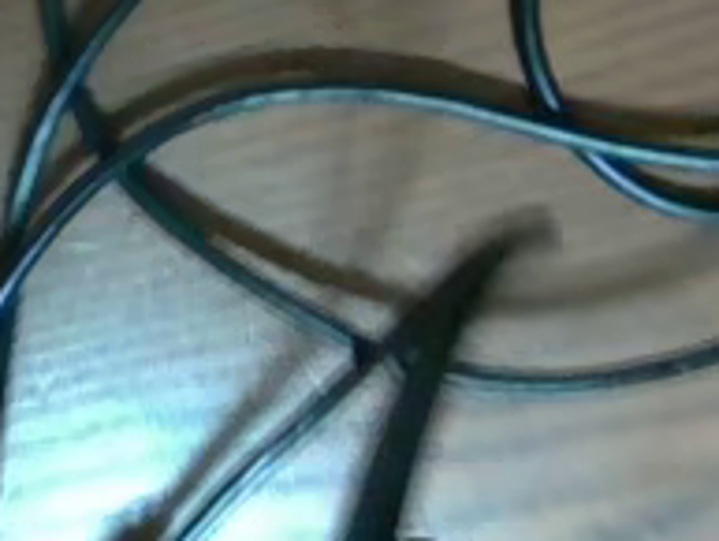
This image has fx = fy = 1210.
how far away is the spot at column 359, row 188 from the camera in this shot 9.1 in, roughly.
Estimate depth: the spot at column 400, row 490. Its depth is about 9.6 in.
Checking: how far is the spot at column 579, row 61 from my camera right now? Looks like 9.3 in.
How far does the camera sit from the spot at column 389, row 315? Its depth is about 9.3 in.
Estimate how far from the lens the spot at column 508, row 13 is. Somewhere near 9.1 in.
